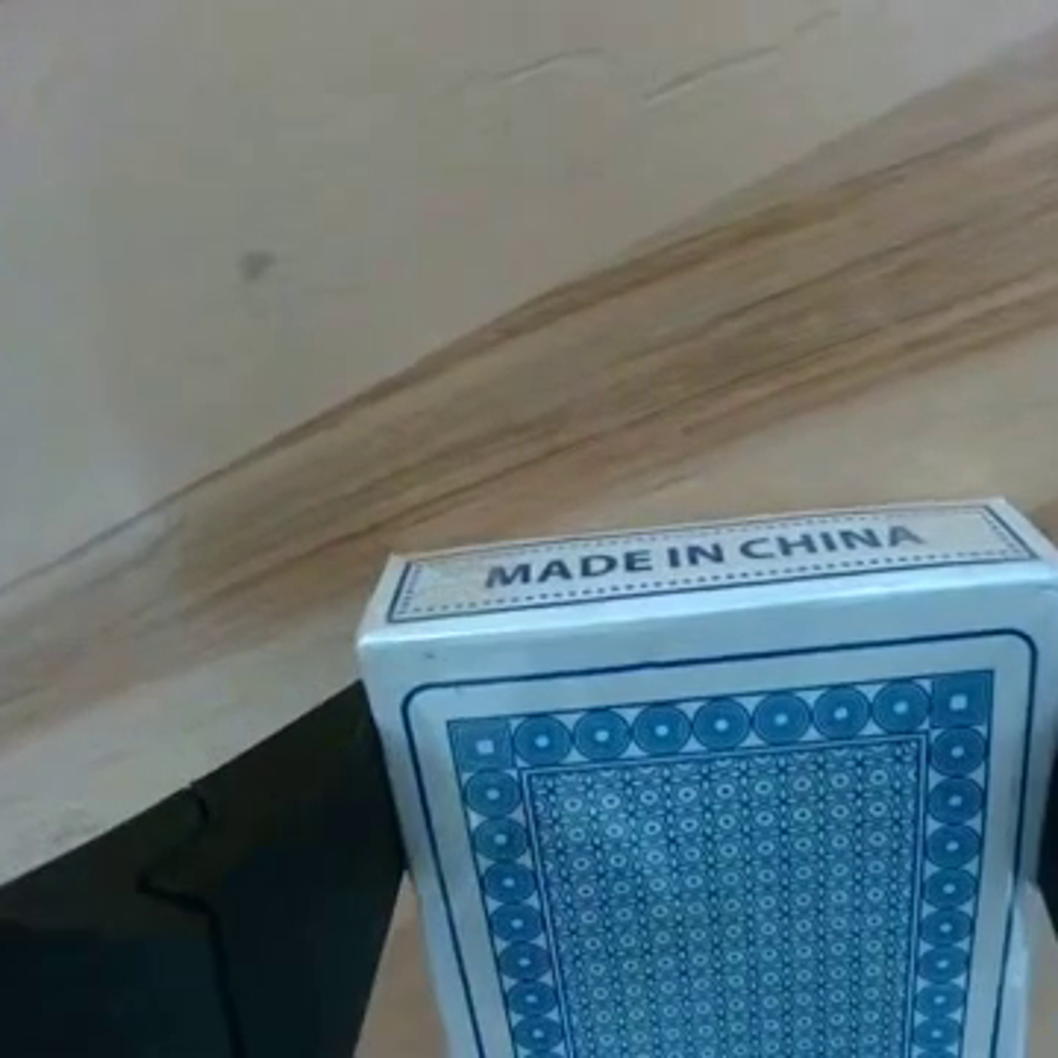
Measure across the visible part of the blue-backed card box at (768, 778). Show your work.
Actual size ≈ 6.1 cm
Opposite edges: (392, 778), (1047, 778)
Size in pixels = 1047 − 392 = 655 px
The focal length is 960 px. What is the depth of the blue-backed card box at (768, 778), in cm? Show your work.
Depth = focal length × actual size / size in pixels = 960 × 6.1 / 655 = 8.9 cm
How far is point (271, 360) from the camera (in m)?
0.090
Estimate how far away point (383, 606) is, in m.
0.086
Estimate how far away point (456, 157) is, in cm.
8.2
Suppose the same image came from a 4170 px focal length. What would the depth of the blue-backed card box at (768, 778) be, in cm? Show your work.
Depth = focal length × actual size / size in pixels = 4170 × 6.1 / 655 = 38.8 cm
